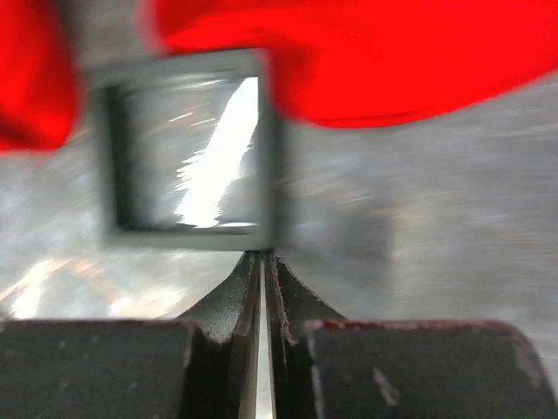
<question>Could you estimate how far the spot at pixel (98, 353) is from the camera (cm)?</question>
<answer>3.2</answer>
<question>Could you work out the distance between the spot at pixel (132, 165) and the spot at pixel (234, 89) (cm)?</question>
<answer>5.5</answer>
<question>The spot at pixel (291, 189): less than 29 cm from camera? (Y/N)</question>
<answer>Y.</answer>
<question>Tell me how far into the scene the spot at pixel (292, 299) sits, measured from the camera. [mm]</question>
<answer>91</answer>
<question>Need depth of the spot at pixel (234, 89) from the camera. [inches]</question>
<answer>5.6</answer>
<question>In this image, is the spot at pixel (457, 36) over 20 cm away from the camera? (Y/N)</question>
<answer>N.</answer>
